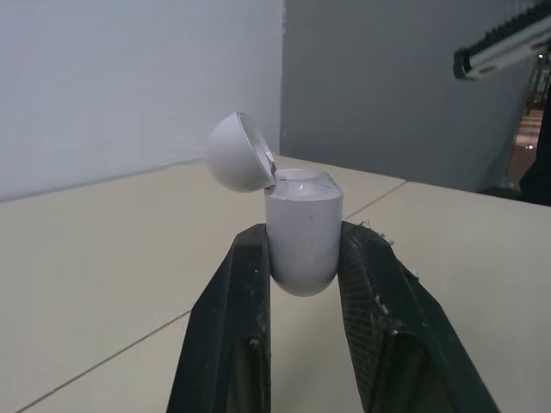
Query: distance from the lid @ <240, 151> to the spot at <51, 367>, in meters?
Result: about 0.208 meters
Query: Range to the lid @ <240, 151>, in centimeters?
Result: about 8.5 centimeters
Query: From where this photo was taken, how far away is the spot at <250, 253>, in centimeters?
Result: about 7.6 centimeters
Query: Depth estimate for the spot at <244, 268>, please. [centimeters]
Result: about 7.1 centimeters
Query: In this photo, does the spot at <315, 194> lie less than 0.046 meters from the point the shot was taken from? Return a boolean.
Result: false
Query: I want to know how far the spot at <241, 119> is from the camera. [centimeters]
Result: about 8.7 centimeters
